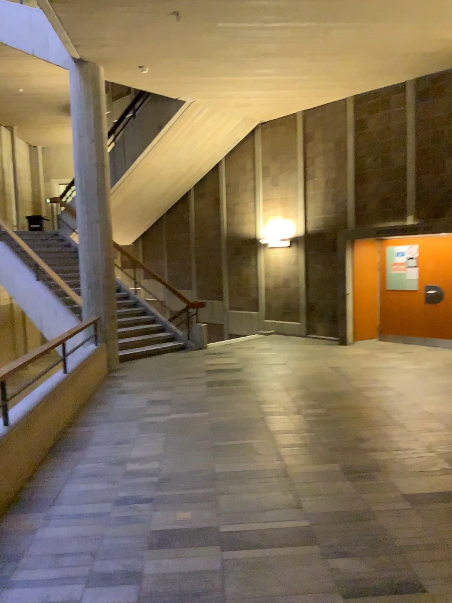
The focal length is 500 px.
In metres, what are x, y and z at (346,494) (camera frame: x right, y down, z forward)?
(0.87, 1.44, 3.59)

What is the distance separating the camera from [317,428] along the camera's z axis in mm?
4762

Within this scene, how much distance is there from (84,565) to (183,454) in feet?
5.21

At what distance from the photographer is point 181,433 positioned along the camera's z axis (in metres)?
4.89

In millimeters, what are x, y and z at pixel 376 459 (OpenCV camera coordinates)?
(1257, 1362, 4137)

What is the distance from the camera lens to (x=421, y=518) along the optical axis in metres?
3.25

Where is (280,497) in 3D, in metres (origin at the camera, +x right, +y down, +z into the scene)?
(0.40, 1.46, 3.60)

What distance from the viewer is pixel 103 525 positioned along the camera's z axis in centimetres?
329

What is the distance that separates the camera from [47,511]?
3.49 m

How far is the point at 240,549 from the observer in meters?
2.99

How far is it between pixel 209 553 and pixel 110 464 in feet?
5.11

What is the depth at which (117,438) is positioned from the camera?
4.81 meters

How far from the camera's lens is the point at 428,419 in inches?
185

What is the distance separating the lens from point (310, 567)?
281 centimetres
